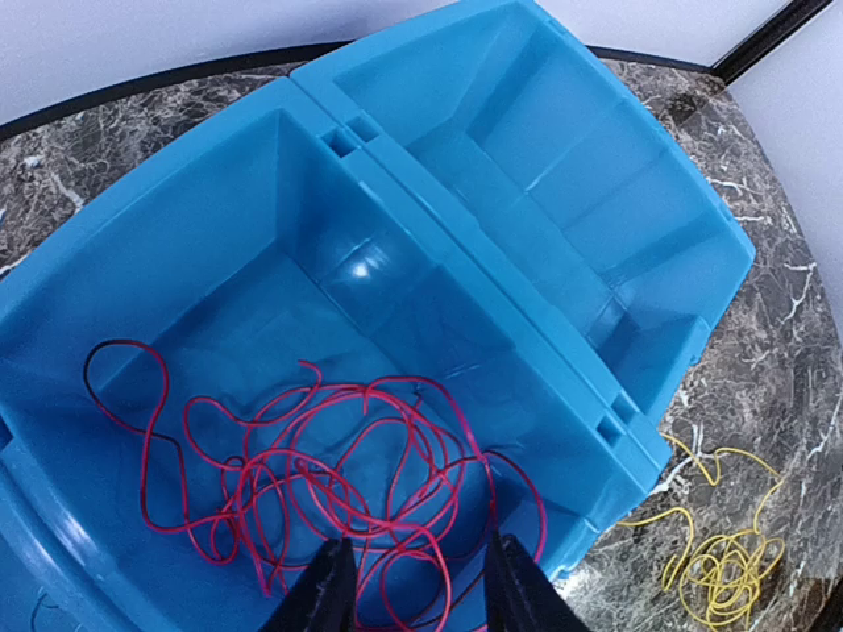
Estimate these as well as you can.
how should u move the fingers to reach the blue plastic bin at pixel (299,229) (side, height, depth)
Give it in centimetres. Round it. Answer in a sentence.
5 centimeters to the left, 4 centimeters up and 14 centimeters forward to get there.
